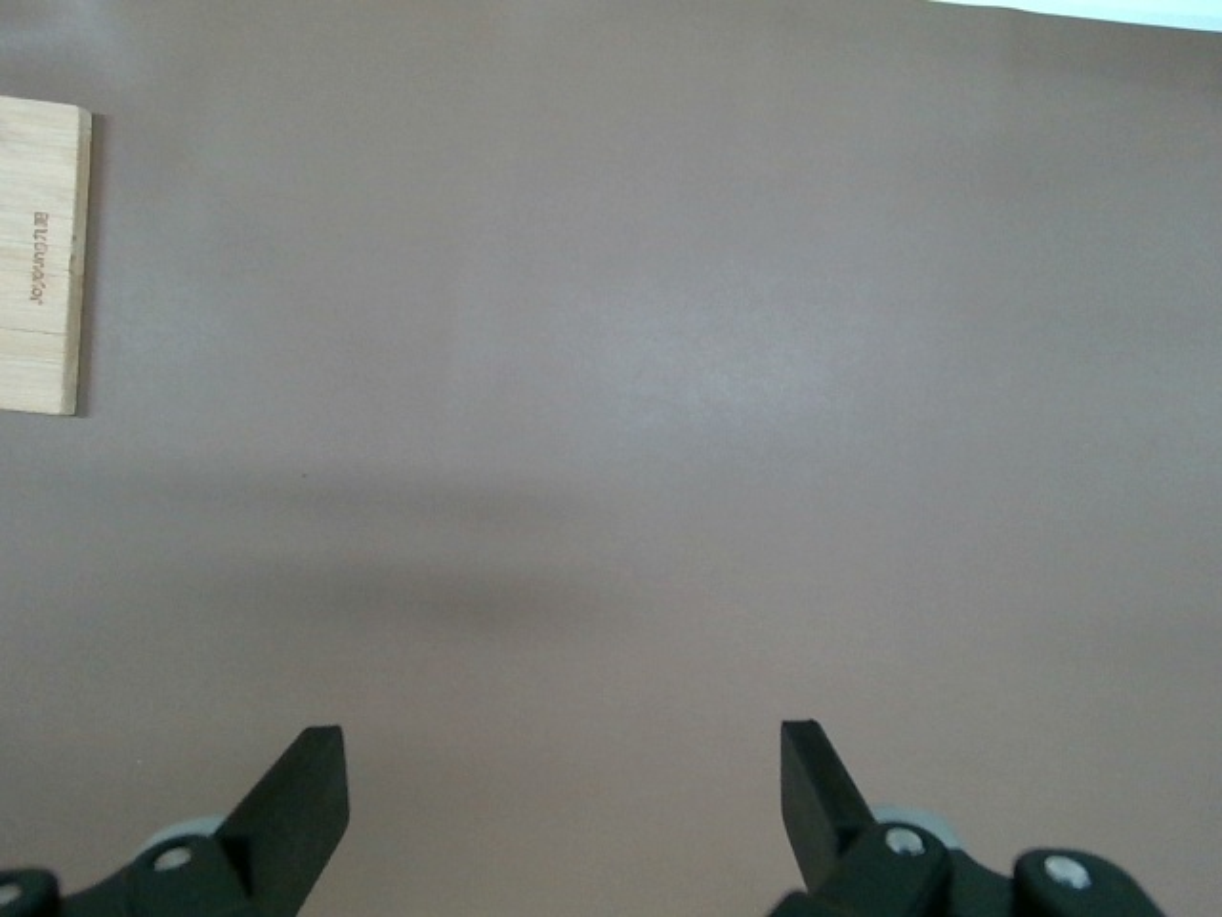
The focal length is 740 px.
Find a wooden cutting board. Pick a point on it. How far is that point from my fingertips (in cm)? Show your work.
Where the fingertips would meet: at (567, 730), depth: about 16.4 cm
Wooden cutting board: at (44, 134), depth: about 55.9 cm
Ahead = object depth - fingertip depth = 55.9 - 16.4 = 39.5 cm
Right of the fingertips: about -42.4 cm
Down from the fingertips: about -30.9 cm
Straight-line distance = sqrt(ahead^2 + right^2 + down^2) = sqrt(39.5^2 + (-42.4)^2 + (-30.9)^2) = 65.7 cm
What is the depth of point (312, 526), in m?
0.60
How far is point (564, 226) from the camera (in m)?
0.59
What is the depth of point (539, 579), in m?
0.61
